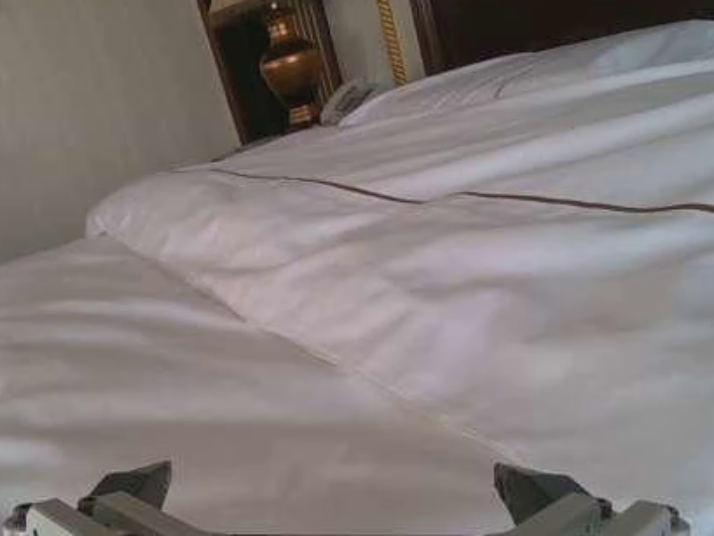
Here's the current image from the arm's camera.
how far away is the white duvet at (482,316) from the camera in this shot
Report lengths in cm.
Answer:
39.0
Give me the depth of the spot at (692,18). Report lengths in cm.
Answer:
134.8
What distance separates the spot at (597,367) from the camera? Report lengths in cm.
Answer:
30.6
what is distance of the spot at (44,327) to the camera
Report lengths in cm.
Answer:
69.3
Which of the spot at (168,109) or the spot at (339,325) is the shorter distance from the camera?
Answer:
spot at (339,325)
